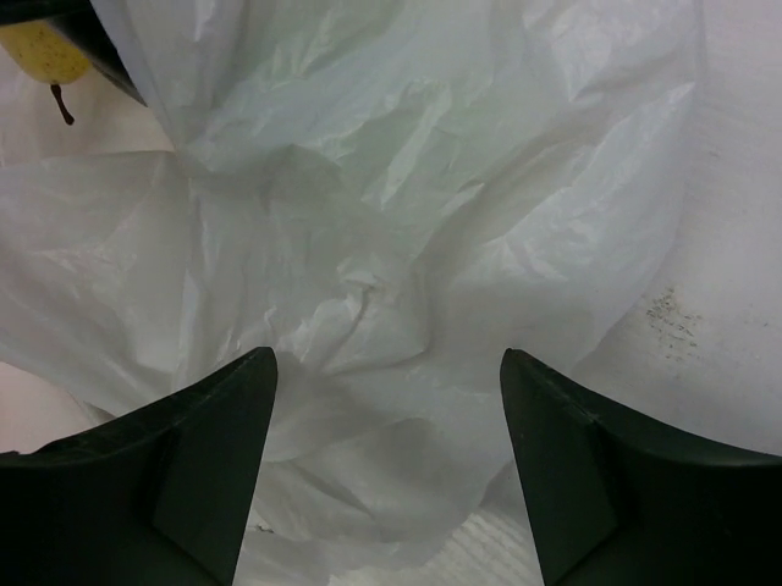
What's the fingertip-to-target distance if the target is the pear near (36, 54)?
The fingertips are 0.223m from the pear near (36, 54).
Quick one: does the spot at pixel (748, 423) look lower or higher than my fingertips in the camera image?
In the camera image, the spot at pixel (748, 423) appears lower than the fingertips.
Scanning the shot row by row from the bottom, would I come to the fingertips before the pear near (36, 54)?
Yes.
